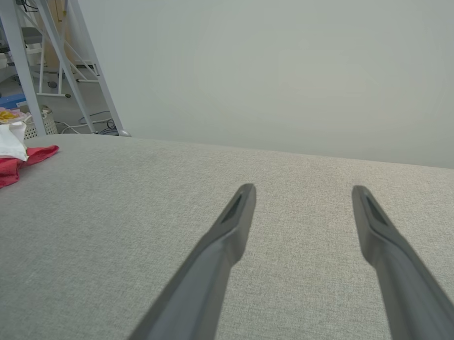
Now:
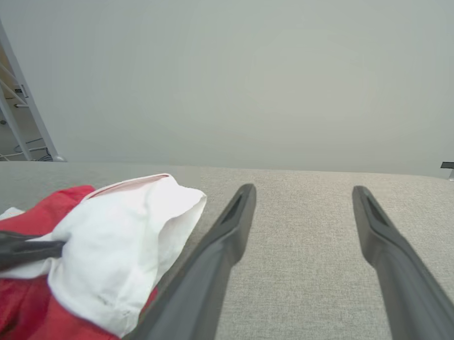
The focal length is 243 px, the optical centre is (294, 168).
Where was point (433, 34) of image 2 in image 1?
out of view
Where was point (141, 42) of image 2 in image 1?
[203, 27]
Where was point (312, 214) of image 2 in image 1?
hidden
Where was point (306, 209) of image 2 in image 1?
hidden
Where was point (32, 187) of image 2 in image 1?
[115, 160]
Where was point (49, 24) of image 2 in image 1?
[120, 8]
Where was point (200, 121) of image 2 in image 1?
[252, 104]
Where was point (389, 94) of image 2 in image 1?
[449, 85]
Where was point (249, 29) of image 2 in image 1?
[307, 14]
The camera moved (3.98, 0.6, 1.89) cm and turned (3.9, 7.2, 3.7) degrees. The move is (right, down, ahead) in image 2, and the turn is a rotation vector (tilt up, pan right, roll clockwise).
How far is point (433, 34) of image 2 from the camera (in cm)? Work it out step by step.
Same point in image 1: out of view, so can't triangulate
Estimated depth ≈ 50.7 cm
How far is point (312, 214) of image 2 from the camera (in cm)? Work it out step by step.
Same point in image 1: hidden, so can't triangulate
Estimated depth ≈ 32.5 cm
